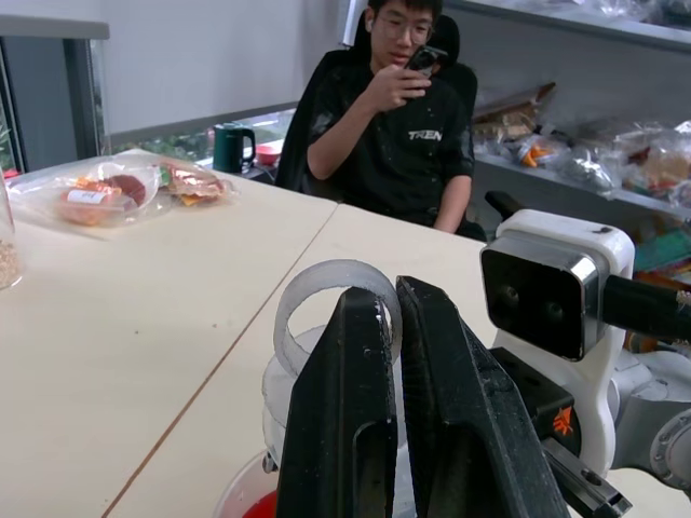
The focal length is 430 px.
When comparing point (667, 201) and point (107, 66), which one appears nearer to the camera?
point (107, 66)

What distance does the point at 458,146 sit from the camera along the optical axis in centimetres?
111.3

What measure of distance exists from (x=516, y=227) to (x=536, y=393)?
6.0 centimetres

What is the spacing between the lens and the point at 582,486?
13.1 centimetres

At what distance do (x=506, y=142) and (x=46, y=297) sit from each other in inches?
55.34

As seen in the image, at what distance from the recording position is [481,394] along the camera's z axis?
62 millimetres

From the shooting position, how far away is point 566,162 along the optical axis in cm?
139.3

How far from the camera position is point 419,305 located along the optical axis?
0.269 ft

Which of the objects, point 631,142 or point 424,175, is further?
point 631,142

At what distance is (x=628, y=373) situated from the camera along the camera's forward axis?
0.654ft

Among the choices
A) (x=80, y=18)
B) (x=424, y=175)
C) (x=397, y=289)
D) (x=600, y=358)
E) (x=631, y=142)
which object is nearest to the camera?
(x=397, y=289)

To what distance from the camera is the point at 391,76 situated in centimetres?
91.0

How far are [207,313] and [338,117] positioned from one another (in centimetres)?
82.1

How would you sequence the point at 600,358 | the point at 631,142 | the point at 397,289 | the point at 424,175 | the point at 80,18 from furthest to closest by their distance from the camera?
the point at 631,142 > the point at 424,175 > the point at 80,18 > the point at 600,358 > the point at 397,289

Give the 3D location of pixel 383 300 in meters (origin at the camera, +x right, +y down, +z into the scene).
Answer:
(0.008, 0.008, 0.084)

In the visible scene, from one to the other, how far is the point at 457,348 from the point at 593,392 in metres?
0.121

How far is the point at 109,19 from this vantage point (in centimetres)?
83.7

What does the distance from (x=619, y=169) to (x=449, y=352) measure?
62.19 inches

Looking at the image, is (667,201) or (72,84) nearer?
(72,84)

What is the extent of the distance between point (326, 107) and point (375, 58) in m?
0.173

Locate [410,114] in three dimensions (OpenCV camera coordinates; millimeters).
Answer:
(167, -370, 1079)

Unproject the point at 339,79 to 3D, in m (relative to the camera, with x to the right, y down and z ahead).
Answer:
(-0.014, -0.480, 1.125)

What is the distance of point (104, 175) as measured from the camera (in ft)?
1.720
